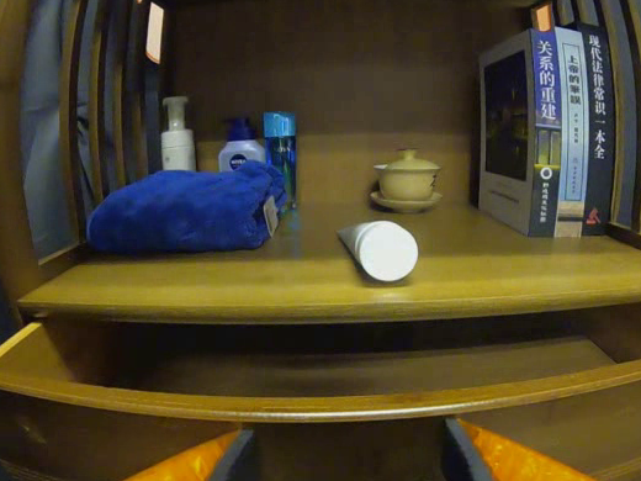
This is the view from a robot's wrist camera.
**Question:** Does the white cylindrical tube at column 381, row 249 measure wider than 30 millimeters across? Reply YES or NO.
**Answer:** YES

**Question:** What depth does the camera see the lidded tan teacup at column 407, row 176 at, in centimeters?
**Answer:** About 46.4 centimeters

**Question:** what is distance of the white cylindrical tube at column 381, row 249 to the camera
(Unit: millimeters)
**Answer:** About 247 millimeters

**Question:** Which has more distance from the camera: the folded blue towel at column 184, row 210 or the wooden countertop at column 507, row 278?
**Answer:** The folded blue towel

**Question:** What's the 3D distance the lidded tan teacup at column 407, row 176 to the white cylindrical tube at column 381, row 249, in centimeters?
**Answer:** About 25.2 centimeters

